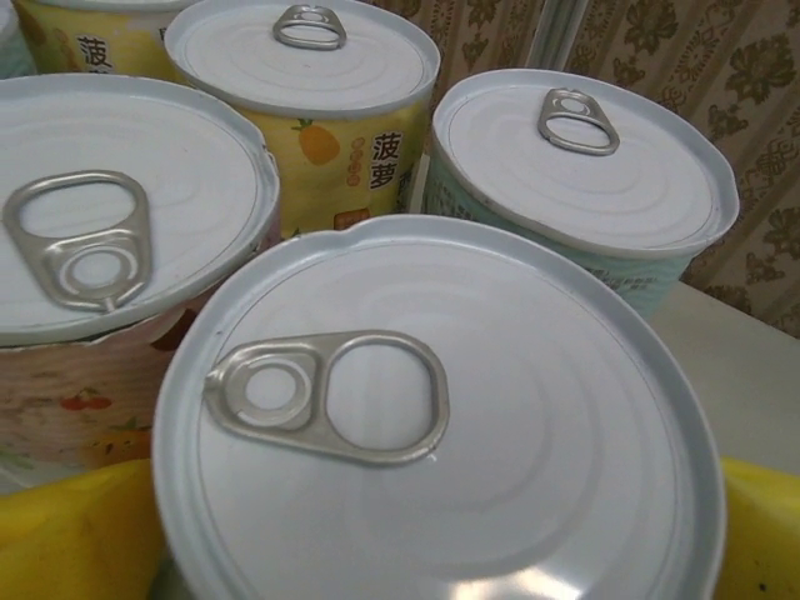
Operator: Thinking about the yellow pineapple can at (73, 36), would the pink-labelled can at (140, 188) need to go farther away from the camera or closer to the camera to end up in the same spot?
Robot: farther
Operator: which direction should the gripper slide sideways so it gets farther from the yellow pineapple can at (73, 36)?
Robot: right
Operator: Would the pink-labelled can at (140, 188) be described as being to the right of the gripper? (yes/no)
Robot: No
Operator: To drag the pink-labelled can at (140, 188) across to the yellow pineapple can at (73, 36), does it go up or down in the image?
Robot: up
